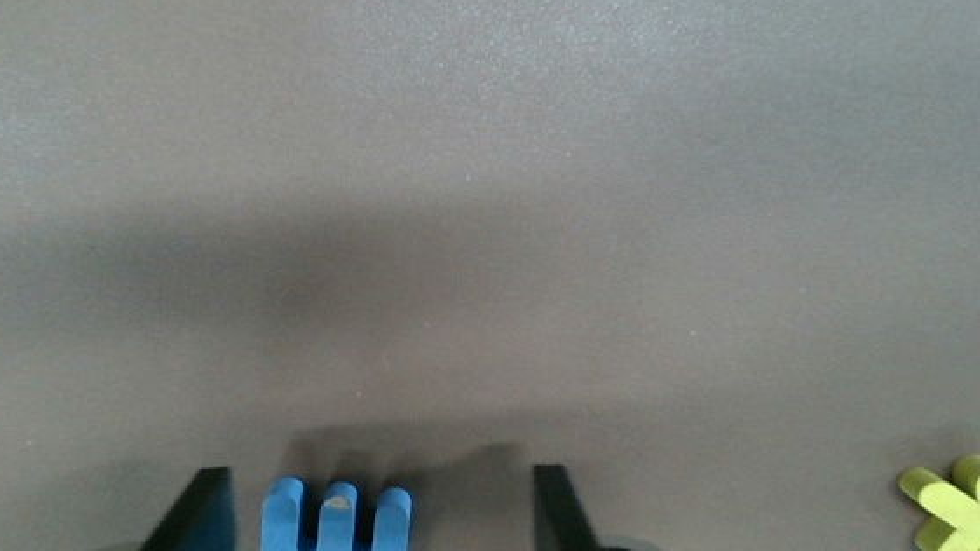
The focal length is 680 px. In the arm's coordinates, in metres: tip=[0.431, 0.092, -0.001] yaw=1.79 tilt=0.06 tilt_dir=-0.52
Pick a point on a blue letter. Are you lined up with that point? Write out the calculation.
Blue letter: at (335, 532)
Where the gripper would land: (382, 487)
Gap right in the image ≈ -0.010 m
Gap up in the image ≈ -0.009 m
Image right, in the arm's axes = (cos(yaw), sin(yaw)) = (cos(1.79), sin(1.79)) = (-0.217, 0.976)
Image up, in the arm's axes = (-sin(yaw), cos(yaw)) = (-0.976, -0.217)
Move = gap right × image right + gap up × image up = -0.010 × (-0.217, 0.976) + (-0.009) × (-0.976, -0.217) = (0.011, -0.008) m
New position = tip + move = (0.431, 0.092) + (0.011, -0.008) = (0.442, 0.084) m
Distance to move = √(0.011² + (-0.008)²) = 0.014 m
Lined up (within 0.02 m)? 0.014 < 0.02, so yes
